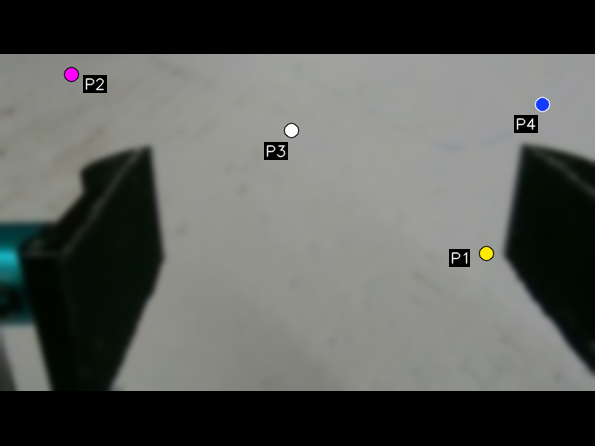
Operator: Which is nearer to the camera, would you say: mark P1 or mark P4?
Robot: mark P1
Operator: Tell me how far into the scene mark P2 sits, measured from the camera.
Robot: approx. 29.2 cm
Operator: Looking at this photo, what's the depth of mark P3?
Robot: approx. 25.8 cm
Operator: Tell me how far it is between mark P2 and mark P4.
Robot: approx. 25.0 cm
